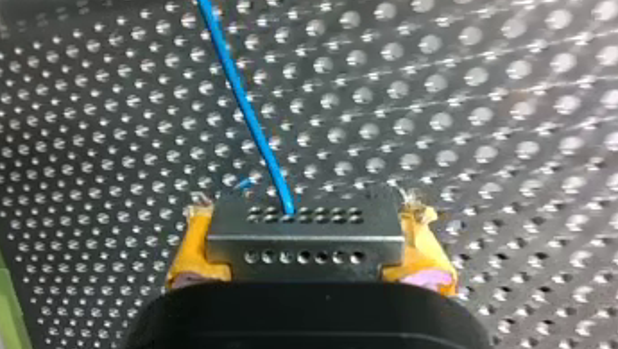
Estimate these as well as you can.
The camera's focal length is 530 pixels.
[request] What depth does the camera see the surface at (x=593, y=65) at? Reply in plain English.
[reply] Approximately 0.254m.
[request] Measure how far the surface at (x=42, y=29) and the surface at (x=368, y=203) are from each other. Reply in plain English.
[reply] 0.337m or so.
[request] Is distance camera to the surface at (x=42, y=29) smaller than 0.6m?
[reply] Yes.
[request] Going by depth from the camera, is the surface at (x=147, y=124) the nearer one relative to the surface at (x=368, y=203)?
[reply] No.
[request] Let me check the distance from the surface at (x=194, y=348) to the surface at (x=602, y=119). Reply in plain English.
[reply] 0.246m or so.
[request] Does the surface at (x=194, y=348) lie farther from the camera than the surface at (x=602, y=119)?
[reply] No.
